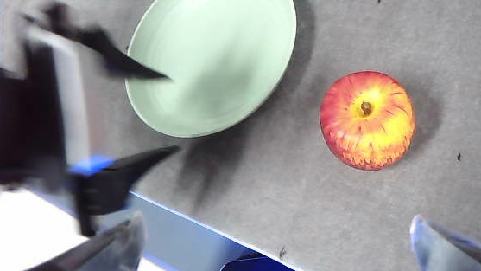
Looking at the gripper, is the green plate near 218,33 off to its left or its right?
left
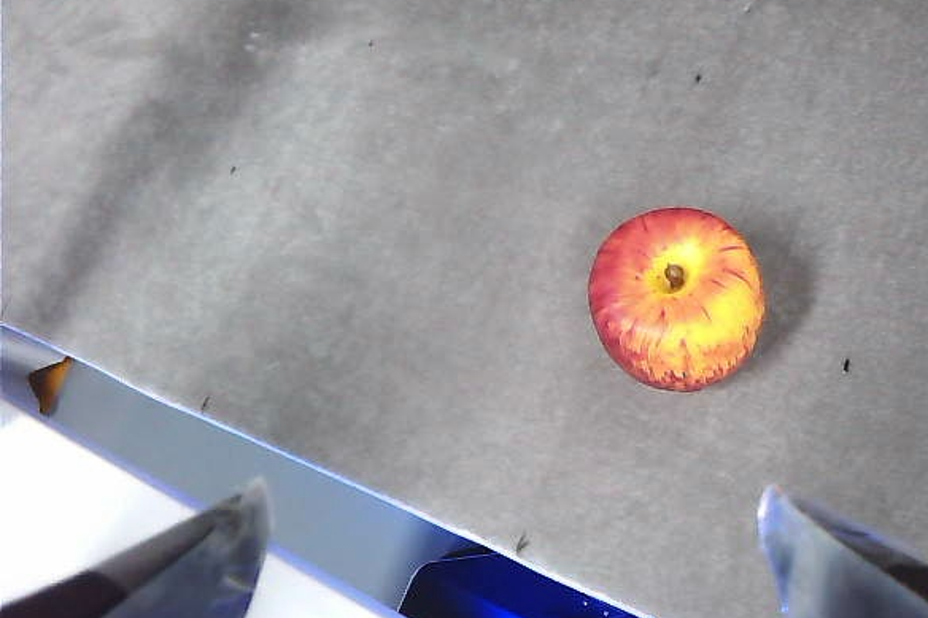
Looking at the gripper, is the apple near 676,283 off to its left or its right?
right
